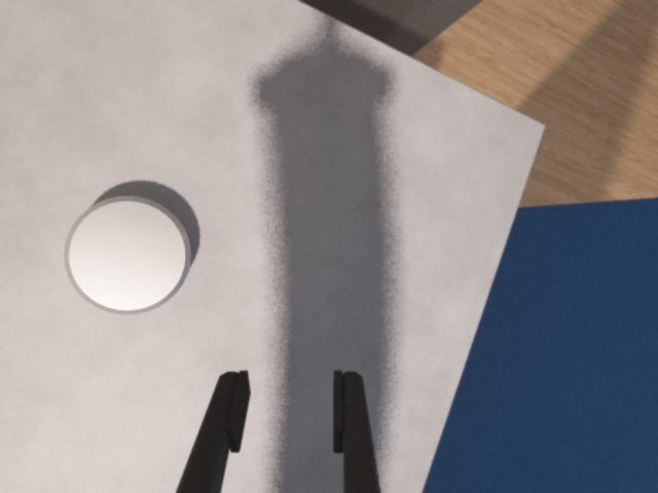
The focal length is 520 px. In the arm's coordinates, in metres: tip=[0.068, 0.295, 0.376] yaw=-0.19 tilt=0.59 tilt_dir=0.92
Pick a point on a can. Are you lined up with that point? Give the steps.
Can: pixel (128, 255)
Going straight down, the gripper lands at: (213, 269)
Error right in the image ≈ -0.061 m
Error up in the image ≈ 0.014 m
Image right, in the arm's axes = (cos(yaw), sin(yaw)) = (cos(-0.19), sin(-0.19)) = (0.982, -0.189)
Image up, in the arm's axes = (-sin(yaw), cos(yaw)) = (0.189, 0.982)
Move = error right × image right + error up × image up = -0.061 × (0.982, -0.189) + 0.014 × (0.189, 0.982) = (-0.057, 0.025) m
New position = tip + move = (0.068, 0.295) + (-0.057, 0.025) = (0.011, 0.320) m
Distance to move = √((-0.057)² + 0.025²) = 0.062 m
Lined up (within 0.02 m)? 0.062 ≥ 0.02, so no
